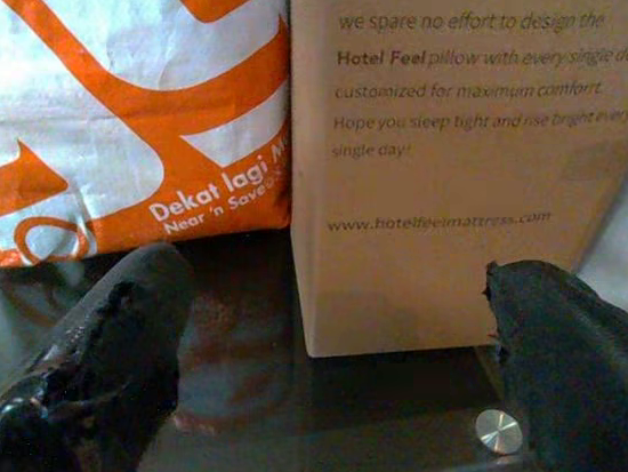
Of the point at (194,66) and the point at (212,236), the one with the larger depth is the point at (212,236).
Looking through the camera, the point at (169,162) is about 33.2 centimetres away.
In this photo, of the point at (288,248) and the point at (200,349), the one closer to the camera is the point at (200,349).
